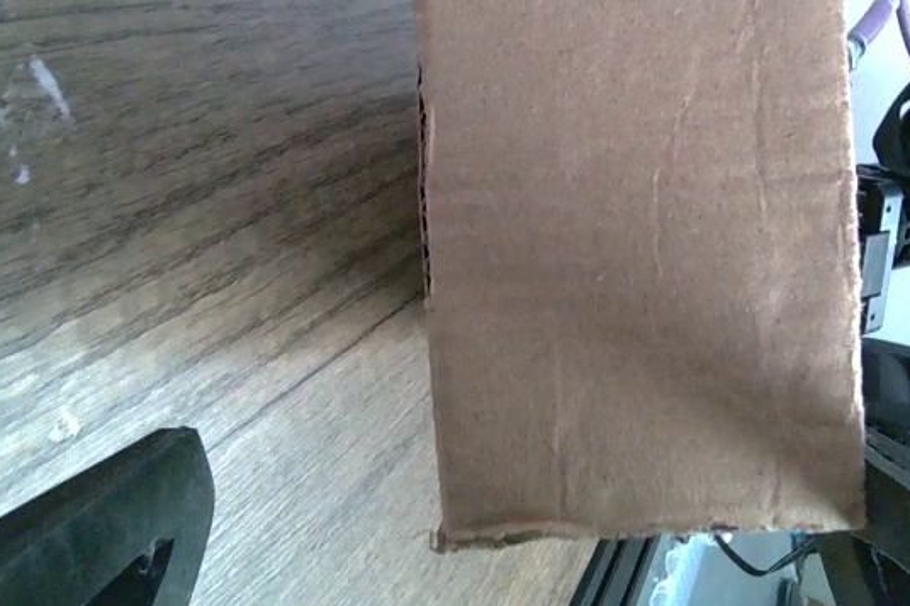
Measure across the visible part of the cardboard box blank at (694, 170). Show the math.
Real size ~ 5.0 cm
Edge pixels: (423, 182), (853, 163)
Apparent size = sqrt((853 - 423)**2 + (182 - 163)**2) = 430 px
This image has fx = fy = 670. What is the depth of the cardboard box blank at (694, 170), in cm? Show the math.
Distance from the camera = focal length * real size / apparent size = 670 * 5.0 / 430 = 7.8 cm
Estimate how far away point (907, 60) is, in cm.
60.9
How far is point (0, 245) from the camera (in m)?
0.115
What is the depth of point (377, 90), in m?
0.205
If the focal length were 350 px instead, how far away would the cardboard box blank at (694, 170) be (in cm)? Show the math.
Distance from the camera = focal length * real size / apparent size = 350 * 5.0 / 430 = 4.1 cm
